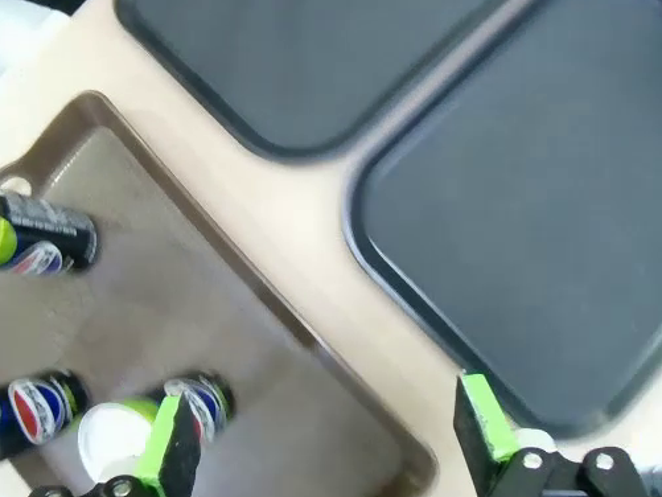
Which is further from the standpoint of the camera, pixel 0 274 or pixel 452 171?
pixel 0 274

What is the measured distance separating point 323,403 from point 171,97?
24.6cm

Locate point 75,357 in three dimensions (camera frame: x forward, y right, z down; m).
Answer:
(0.334, -0.200, 0.086)

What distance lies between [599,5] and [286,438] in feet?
1.32

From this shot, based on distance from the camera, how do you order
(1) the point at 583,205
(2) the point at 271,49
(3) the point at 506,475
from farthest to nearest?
1. (2) the point at 271,49
2. (1) the point at 583,205
3. (3) the point at 506,475

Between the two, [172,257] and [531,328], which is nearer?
[531,328]

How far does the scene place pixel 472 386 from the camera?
13.1 cm

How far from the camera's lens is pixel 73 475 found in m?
0.33

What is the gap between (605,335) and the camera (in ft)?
0.97

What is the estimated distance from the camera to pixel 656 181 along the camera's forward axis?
0.962ft

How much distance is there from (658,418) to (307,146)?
332mm

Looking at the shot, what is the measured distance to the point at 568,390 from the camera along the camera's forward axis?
0.976ft

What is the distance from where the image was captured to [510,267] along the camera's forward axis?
304 millimetres

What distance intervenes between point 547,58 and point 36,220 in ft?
1.18

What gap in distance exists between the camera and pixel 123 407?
0.21m

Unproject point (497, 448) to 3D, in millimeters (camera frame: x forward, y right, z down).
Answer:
(106, 41, 49)

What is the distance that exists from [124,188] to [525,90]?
298mm

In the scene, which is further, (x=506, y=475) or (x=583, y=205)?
(x=583, y=205)

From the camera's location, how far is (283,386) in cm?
31.7

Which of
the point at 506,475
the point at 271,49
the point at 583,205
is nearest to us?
the point at 506,475

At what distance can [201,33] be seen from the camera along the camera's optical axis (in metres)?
0.33

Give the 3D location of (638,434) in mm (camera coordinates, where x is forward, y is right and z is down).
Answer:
(288, 232, 138)

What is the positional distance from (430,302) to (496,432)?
19.9 centimetres
